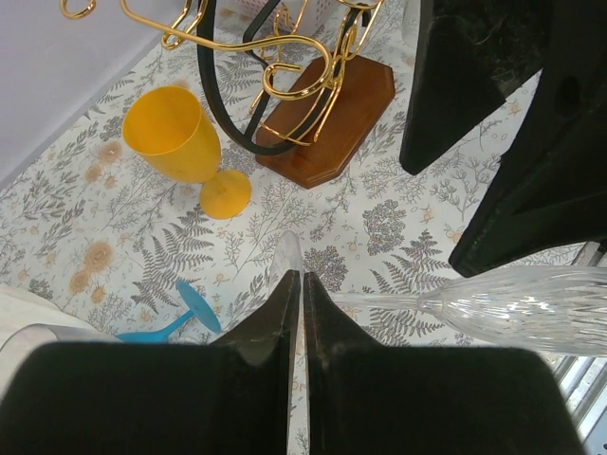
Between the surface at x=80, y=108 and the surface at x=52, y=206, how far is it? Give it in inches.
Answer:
7.3 in
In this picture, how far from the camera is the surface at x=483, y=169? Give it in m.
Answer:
0.449 m
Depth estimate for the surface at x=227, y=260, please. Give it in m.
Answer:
0.470 m
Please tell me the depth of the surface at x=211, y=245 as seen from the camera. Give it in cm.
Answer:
48.2 cm
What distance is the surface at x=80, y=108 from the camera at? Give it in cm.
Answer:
62.6 cm
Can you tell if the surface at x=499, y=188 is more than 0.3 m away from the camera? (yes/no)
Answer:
no
